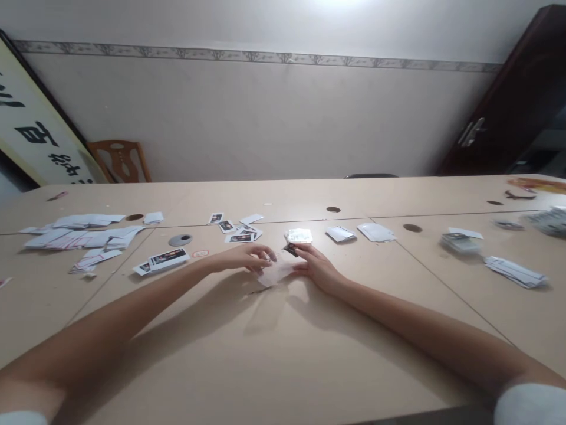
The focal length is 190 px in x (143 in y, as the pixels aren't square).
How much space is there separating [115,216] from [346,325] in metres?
0.797

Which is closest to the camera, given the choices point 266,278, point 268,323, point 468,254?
point 268,323

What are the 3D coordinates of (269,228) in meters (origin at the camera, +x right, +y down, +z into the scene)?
(-0.043, 0.070, 0.600)

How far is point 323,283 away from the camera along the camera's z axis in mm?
352

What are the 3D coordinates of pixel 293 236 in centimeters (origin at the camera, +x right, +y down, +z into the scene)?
(3.1, 9.2, 54.3)

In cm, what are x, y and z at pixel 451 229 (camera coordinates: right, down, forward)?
(55.6, 7.3, 61.4)

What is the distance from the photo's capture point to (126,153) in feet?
5.857

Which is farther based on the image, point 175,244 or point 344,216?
point 344,216

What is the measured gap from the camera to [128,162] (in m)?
1.853

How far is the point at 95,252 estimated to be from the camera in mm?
486

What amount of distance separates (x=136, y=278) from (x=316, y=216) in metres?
0.538

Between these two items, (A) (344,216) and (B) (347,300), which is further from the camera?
(A) (344,216)

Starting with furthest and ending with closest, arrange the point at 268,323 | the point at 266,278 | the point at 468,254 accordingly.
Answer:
the point at 468,254 > the point at 266,278 > the point at 268,323

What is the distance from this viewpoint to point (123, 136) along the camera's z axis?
1.674 m

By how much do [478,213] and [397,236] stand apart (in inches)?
17.89

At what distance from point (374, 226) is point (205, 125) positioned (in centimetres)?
195.7

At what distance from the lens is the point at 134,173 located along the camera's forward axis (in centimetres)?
191.4

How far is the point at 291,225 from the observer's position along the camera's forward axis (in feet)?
1.960

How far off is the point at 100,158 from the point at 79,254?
2.051 metres

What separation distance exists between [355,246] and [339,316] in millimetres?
251

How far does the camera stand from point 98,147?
69.75 inches

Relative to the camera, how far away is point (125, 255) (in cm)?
48.1

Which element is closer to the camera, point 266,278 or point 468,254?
point 266,278
